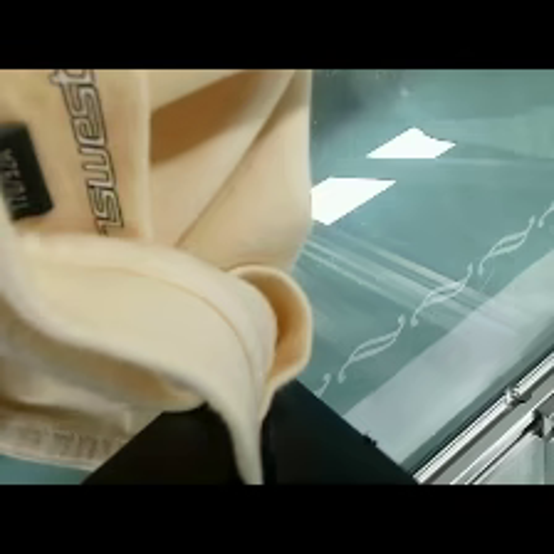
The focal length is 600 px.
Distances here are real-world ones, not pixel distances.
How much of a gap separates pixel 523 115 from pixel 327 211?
0.081 metres

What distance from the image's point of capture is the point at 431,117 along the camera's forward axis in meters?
0.179

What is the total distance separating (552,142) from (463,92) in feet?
0.170

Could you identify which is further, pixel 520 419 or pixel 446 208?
pixel 520 419

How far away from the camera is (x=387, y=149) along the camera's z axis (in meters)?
0.175

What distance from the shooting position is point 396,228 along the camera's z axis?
7.43 inches

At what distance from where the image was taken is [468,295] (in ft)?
0.725

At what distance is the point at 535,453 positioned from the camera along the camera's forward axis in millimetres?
291

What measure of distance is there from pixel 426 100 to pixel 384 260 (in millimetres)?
50

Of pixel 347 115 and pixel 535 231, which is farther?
pixel 535 231

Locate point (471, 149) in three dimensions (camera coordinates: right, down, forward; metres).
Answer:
(0.069, -0.044, 0.192)

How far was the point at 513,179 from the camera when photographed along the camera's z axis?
208 millimetres

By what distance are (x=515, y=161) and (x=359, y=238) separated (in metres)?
0.068

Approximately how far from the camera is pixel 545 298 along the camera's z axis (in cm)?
24.7

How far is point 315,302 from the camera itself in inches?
7.20

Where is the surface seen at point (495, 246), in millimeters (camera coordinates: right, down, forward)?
(87, -15, 217)

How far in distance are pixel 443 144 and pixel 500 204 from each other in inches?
1.56

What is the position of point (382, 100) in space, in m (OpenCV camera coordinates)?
(0.035, -0.052, 0.167)

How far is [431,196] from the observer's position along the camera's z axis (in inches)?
7.53

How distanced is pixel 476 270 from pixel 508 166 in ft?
0.126
